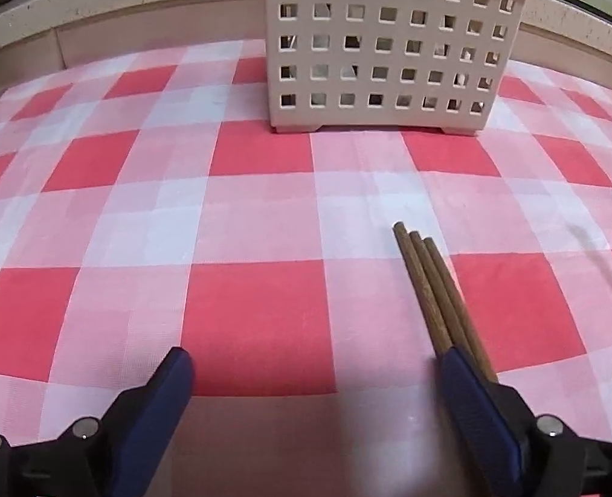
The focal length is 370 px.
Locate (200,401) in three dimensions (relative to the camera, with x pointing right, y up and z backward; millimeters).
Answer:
(-36, -52, -116)

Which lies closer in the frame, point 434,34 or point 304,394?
point 304,394

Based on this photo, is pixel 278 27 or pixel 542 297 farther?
pixel 278 27

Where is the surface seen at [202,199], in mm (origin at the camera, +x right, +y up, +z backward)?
(-51, 24, -178)

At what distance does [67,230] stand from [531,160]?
282 millimetres

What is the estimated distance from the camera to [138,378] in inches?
4.70

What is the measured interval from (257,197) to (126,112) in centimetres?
14.6

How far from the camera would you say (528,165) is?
20.7 cm

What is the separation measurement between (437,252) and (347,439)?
0.088m

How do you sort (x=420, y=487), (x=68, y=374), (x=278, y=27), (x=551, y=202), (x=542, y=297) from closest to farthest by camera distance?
(x=420, y=487) → (x=68, y=374) → (x=542, y=297) → (x=278, y=27) → (x=551, y=202)

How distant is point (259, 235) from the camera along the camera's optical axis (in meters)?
0.163

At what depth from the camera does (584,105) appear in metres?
0.294

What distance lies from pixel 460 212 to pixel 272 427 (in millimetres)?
134

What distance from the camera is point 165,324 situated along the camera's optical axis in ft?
0.441

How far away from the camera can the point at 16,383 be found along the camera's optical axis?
0.112 metres

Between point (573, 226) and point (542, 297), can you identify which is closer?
point (542, 297)

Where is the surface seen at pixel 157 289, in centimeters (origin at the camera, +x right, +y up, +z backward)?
(-6.1, -1.7, -14.4)

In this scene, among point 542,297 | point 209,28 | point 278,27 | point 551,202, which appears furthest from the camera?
point 209,28

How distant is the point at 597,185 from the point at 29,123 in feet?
1.479

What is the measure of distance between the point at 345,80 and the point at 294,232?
93 mm

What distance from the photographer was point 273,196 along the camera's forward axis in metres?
0.180

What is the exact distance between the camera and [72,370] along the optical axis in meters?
0.119

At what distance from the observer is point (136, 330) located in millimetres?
132
